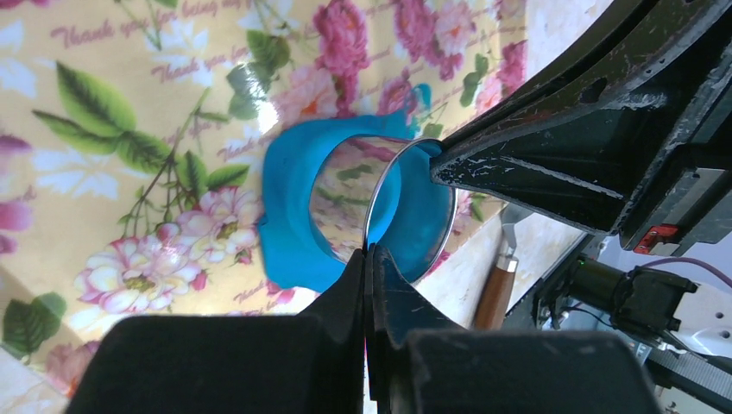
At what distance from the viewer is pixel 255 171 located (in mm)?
164

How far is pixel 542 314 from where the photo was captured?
0.498m

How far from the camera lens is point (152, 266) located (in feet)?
0.484

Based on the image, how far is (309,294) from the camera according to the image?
20.9cm

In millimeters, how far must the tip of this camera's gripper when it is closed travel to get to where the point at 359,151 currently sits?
46

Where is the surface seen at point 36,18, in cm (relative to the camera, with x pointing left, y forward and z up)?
(9.5, 10.5, 5.3)

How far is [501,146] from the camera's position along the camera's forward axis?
153mm

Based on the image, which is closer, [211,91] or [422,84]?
[211,91]

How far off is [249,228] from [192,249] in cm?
2.5

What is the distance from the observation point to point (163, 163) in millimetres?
138

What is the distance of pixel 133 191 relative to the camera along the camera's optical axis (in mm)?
135

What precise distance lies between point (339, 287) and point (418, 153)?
93 millimetres

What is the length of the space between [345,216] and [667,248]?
0.403 ft

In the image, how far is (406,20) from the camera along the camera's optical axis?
0.193 m

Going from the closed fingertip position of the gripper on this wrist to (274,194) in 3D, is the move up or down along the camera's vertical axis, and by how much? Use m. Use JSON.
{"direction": "up", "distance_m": 0.025}

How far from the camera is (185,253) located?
155 millimetres

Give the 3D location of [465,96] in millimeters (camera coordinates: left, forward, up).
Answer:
(-62, 245, 73)

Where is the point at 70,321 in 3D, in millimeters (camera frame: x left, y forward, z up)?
(110, 135, -42)

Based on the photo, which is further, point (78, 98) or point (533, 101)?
point (533, 101)

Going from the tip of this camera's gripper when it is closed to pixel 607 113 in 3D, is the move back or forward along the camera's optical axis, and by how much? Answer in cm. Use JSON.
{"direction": "back", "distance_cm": 2.1}

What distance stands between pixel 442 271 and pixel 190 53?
9.35 inches

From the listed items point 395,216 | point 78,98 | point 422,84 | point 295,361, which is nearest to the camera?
point 295,361

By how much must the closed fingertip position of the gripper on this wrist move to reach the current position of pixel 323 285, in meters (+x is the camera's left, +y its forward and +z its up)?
(0.028, 0.063, -0.025)

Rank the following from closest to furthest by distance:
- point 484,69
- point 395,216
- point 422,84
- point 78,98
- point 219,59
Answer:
point 78,98 → point 219,59 → point 395,216 → point 422,84 → point 484,69

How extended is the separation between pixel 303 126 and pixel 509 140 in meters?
0.090
